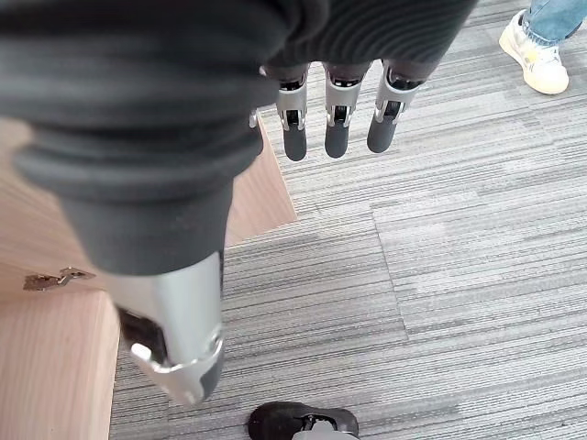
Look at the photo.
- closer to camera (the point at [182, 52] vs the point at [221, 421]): the point at [182, 52]
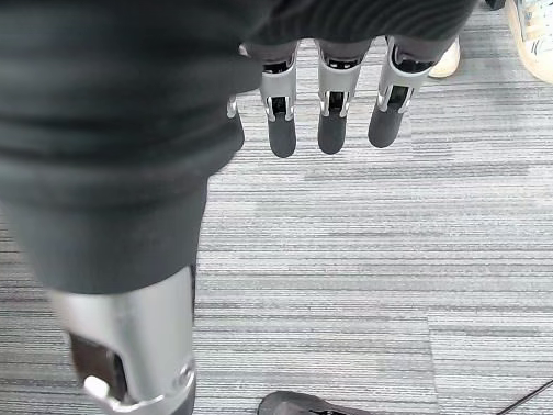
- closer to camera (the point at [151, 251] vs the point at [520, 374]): the point at [151, 251]
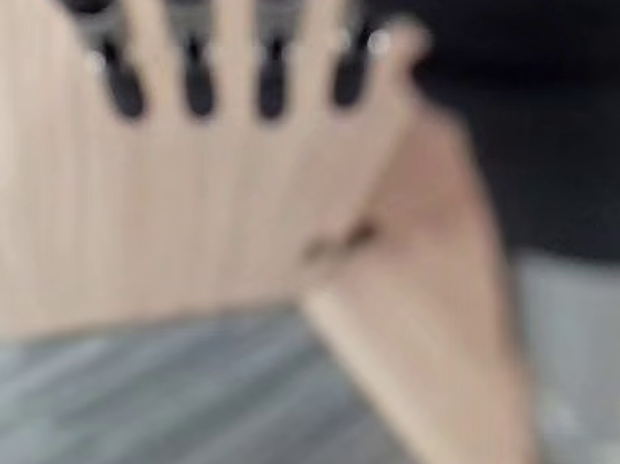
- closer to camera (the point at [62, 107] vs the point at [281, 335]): the point at [62, 107]
